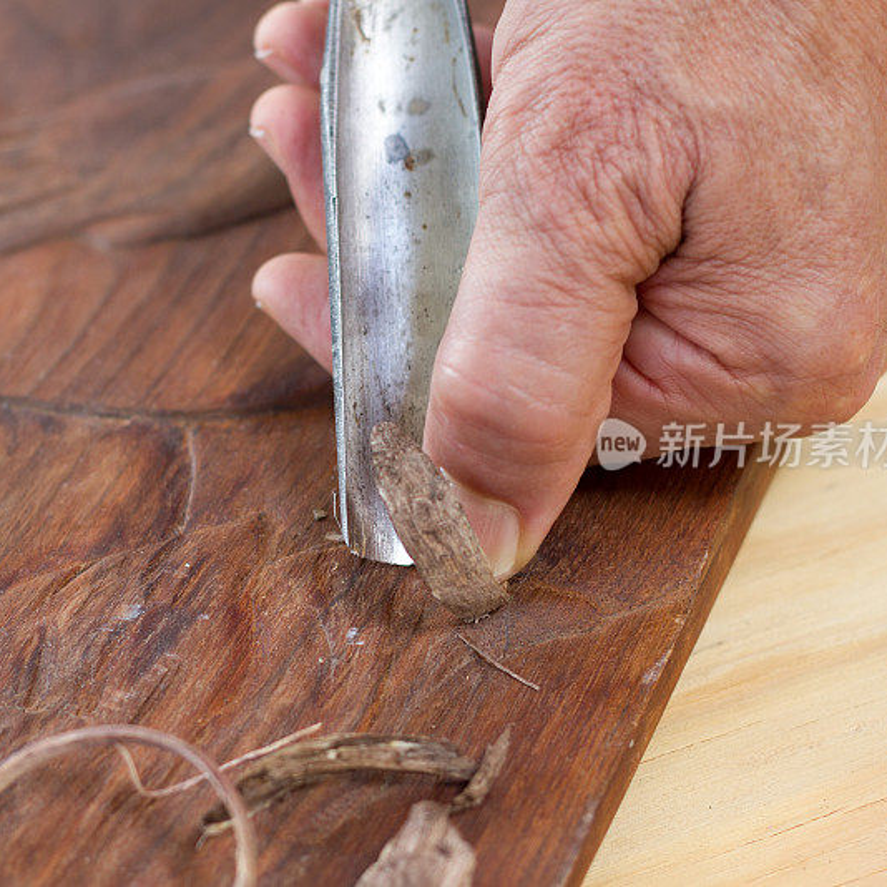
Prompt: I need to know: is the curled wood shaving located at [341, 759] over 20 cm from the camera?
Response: yes

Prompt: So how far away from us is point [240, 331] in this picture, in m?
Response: 0.341 m

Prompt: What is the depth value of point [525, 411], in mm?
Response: 262 mm

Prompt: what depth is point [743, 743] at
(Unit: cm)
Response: 27.4 cm

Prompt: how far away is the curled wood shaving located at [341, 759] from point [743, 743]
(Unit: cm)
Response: 6.0 cm

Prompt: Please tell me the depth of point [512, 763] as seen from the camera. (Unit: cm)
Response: 25.9 cm

